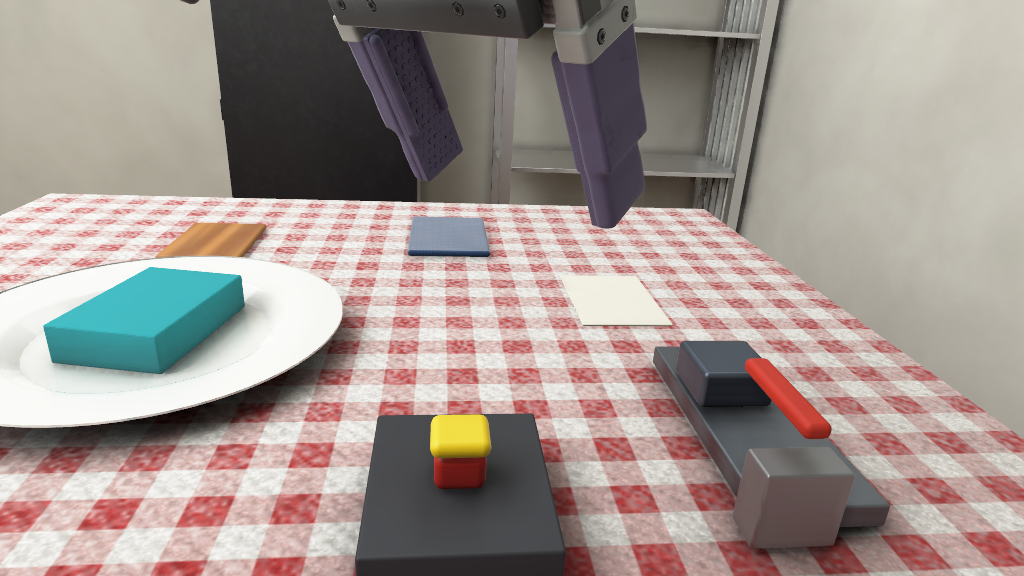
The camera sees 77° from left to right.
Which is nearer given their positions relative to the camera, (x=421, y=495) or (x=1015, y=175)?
(x=421, y=495)

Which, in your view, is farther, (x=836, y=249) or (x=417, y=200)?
(x=417, y=200)

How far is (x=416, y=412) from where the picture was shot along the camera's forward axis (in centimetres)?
47.0

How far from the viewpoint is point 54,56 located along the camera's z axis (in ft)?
6.683

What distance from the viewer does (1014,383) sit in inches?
44.60

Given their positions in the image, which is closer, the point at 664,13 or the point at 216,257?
the point at 216,257

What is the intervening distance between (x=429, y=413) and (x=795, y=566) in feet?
0.826

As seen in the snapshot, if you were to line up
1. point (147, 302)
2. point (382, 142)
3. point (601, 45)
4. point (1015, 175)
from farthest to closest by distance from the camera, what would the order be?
point (382, 142) > point (1015, 175) > point (147, 302) > point (601, 45)

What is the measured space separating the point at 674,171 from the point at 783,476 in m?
1.834

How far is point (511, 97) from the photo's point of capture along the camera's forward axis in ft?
6.288

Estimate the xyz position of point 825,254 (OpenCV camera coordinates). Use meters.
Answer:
(0.818, -0.087, 1.690)

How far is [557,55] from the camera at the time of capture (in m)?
0.213

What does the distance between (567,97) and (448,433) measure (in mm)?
194

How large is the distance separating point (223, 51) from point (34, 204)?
1054 mm

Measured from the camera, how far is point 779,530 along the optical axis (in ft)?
1.163

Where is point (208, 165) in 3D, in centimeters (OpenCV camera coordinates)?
(-103.5, -41.8, 221.0)

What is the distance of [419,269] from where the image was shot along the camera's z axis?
29.08 inches

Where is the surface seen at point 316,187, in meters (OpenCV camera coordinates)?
(-0.591, -0.304, 1.958)

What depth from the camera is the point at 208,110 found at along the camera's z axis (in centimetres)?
214.3

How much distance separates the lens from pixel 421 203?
100.3 cm

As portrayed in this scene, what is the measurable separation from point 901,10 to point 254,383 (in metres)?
1.567

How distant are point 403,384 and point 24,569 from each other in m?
0.250

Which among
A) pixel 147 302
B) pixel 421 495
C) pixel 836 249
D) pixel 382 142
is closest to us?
pixel 421 495
